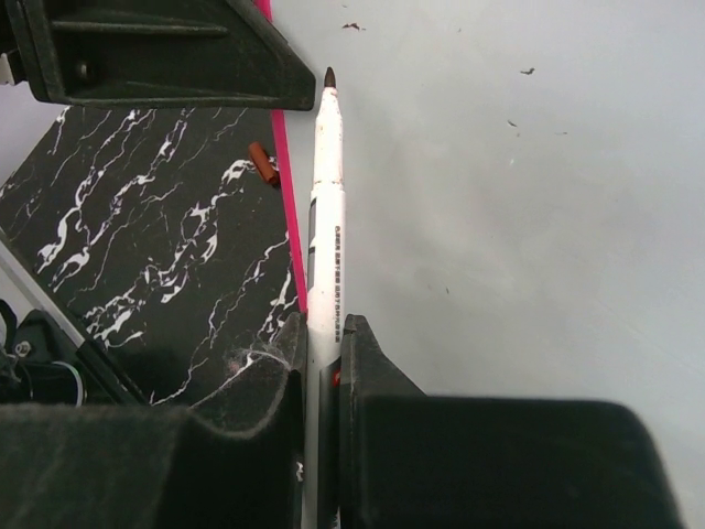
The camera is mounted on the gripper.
The white marker at (327, 220) is at a depth of 127 millimeters.
The surface at (410, 391) is at a depth of 81 millimeters.
The surface at (306, 407) is at a depth of 91 millimeters.
The surface at (36, 164) is at a depth of 532 millimeters.
The surface at (171, 207) is at a depth of 456 millimeters.
The surface at (399, 135) is at a depth of 176 millimeters.
The range from the camera to the surface at (436, 256) is 195 millimeters.
The surface at (120, 390) sits 422 millimeters from the camera.
